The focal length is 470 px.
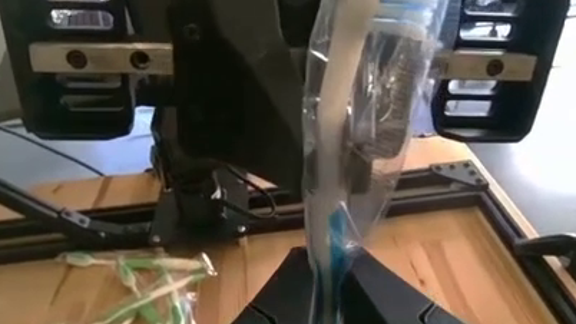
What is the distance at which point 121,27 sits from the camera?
15.5 cm

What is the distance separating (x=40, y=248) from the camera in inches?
23.09

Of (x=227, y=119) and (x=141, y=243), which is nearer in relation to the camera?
(x=227, y=119)

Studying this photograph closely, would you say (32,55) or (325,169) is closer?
(325,169)

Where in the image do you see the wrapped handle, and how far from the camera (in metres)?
[330, 258], 0.094 metres

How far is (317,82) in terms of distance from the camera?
0.092m

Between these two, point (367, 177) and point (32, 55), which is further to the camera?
point (32, 55)

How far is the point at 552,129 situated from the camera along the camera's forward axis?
234.0cm

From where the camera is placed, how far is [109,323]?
0.482 m

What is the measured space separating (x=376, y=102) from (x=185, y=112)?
0.240 ft

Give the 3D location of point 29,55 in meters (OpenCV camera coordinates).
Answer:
(-0.084, -0.035, 0.152)

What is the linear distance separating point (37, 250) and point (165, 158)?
22.2cm

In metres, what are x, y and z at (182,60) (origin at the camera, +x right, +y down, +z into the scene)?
(-0.031, -0.030, 0.139)

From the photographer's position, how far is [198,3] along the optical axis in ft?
0.436

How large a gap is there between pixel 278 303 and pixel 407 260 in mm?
489

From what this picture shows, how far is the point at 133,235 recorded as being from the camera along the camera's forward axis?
0.581 meters

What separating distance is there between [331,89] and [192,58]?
2.42 inches

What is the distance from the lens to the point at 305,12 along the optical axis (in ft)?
0.490
